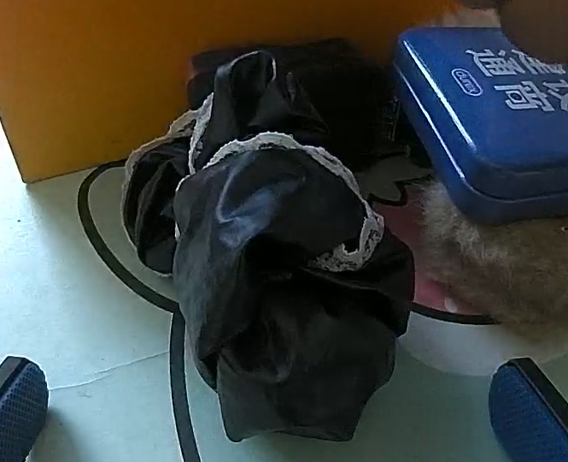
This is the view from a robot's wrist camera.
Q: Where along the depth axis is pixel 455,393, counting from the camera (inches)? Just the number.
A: 4.7
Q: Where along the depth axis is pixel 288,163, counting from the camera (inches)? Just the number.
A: 3.6
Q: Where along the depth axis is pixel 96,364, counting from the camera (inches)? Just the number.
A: 4.8
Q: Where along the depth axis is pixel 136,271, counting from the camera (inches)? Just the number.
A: 5.6
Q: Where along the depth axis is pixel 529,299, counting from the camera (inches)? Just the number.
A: 4.9
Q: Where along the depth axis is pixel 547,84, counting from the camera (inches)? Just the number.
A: 4.8
